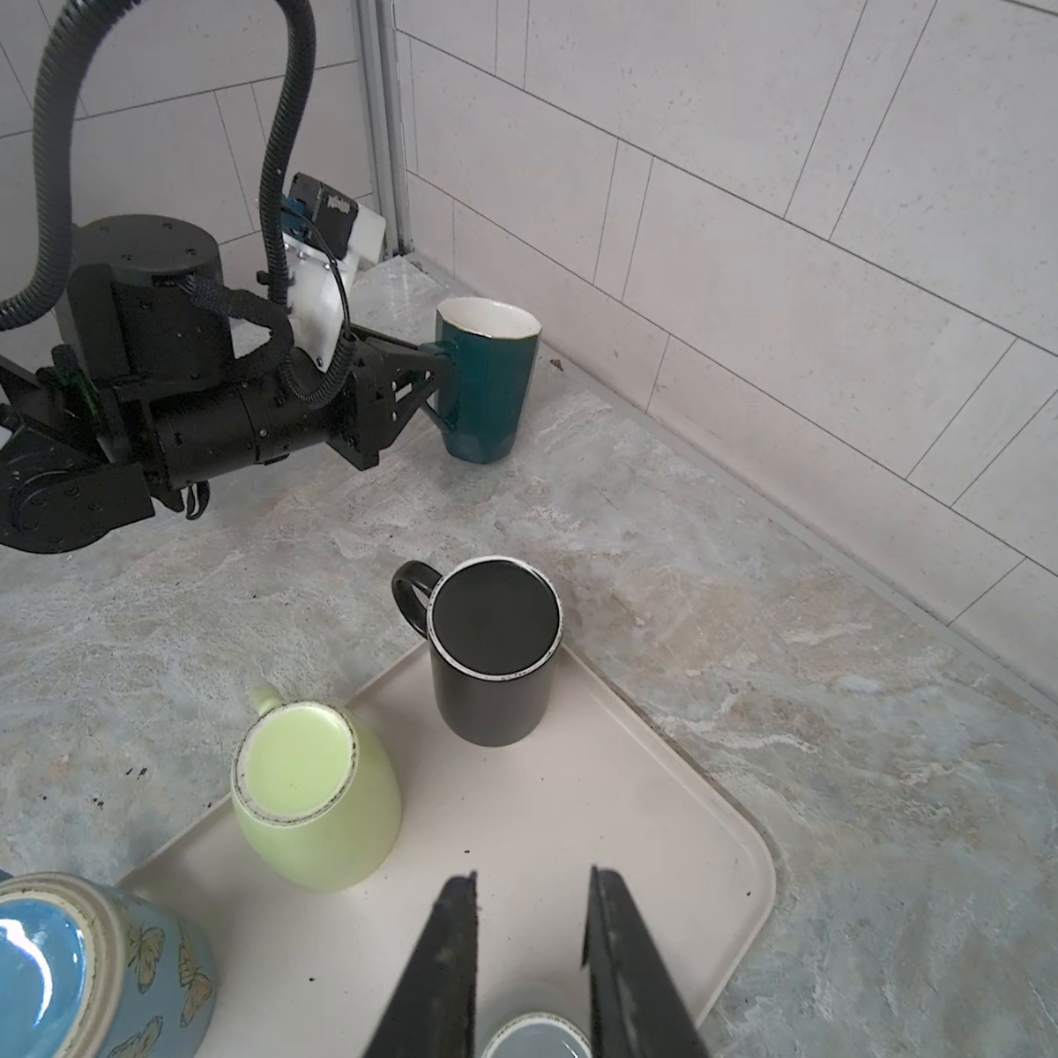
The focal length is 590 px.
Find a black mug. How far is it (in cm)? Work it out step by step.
Location: (488, 611)
Edge pixels: (431, 664), (561, 611)
Size in pixels = sqrt((561 - 431)**2 + (664 - 611)**2) = 140 px
Real size ~ 8.0 cm
Depth = focal length * real size / size in pixels = 590 * 8.0 / 140 = 33.7 cm
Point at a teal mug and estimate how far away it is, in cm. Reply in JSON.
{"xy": [488, 387], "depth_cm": 47.0}
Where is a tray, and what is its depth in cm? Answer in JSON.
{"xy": [547, 806], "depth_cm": 38.3}
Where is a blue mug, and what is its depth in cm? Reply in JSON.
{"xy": [47, 967], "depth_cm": 22.5}
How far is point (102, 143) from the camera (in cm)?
52.0
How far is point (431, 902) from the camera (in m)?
0.348
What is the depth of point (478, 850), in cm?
36.6
